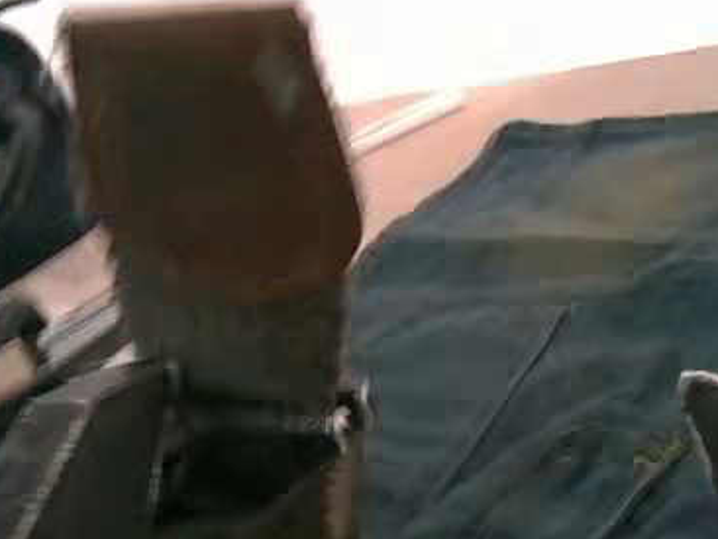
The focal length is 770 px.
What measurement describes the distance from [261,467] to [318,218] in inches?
1.78

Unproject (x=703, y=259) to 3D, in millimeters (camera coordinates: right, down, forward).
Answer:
(157, -4, 345)

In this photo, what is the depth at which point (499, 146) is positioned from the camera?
22.90 inches

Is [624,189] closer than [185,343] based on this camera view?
No

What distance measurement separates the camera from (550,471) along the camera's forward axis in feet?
0.909

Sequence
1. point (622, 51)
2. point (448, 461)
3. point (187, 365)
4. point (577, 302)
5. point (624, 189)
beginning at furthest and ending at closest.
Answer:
point (622, 51) → point (624, 189) → point (577, 302) → point (448, 461) → point (187, 365)

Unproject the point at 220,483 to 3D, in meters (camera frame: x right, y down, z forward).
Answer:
(-0.023, 0.036, 0.128)

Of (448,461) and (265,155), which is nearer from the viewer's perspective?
(265,155)

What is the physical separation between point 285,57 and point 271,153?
0.52 inches

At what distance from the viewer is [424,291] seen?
16.98 inches

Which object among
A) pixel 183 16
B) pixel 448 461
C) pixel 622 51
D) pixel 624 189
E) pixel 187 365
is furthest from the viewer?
pixel 622 51

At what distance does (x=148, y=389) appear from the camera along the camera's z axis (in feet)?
0.348

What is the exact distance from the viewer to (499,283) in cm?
41.0

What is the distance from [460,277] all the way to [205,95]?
338 mm

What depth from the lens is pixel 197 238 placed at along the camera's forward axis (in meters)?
0.112

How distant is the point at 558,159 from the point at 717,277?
212 mm

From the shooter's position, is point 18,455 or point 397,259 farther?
point 397,259

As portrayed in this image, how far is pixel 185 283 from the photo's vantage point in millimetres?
116

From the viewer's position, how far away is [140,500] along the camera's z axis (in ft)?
0.309

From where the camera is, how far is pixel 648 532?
235 mm

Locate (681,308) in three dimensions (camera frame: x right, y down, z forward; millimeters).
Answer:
(139, 17, 326)

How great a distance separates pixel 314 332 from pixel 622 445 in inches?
7.66
